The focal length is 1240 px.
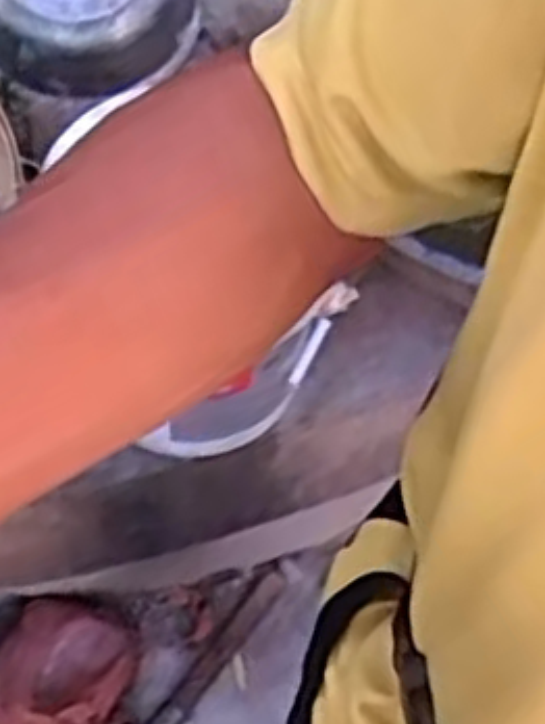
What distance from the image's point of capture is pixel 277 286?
39.6 centimetres

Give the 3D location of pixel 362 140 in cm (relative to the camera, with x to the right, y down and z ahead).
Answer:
(2.7, -6.7, 38.7)

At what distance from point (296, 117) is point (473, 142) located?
54 millimetres

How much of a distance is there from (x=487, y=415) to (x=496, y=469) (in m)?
0.018

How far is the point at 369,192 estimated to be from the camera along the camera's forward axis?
1.318 feet

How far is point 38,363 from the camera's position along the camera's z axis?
0.335 metres

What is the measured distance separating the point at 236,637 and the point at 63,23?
738mm

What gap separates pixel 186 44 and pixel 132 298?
3.164ft

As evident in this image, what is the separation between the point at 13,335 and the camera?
32.9 centimetres

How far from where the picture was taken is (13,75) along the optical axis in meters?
1.232

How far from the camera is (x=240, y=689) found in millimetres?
1427

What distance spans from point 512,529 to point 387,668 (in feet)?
0.505

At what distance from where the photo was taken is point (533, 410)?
35.0cm

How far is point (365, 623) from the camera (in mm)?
528

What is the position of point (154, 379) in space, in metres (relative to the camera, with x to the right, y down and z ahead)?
(-0.035, 0.005, 0.370)

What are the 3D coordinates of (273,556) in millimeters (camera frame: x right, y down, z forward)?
(1, 241, 1526)

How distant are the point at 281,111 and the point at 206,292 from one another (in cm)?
6.3

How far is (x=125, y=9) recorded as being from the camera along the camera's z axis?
3.985 feet
